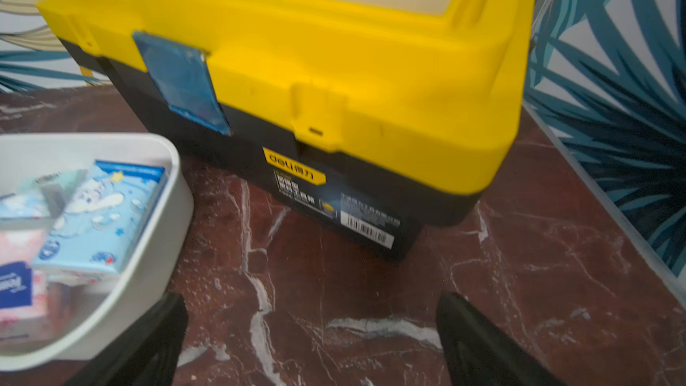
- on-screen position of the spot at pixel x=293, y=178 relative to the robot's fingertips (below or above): above
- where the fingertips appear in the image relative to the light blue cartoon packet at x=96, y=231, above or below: below
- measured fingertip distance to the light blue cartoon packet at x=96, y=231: 6 inches
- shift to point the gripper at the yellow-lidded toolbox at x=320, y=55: 0 inches right / 3 inches up
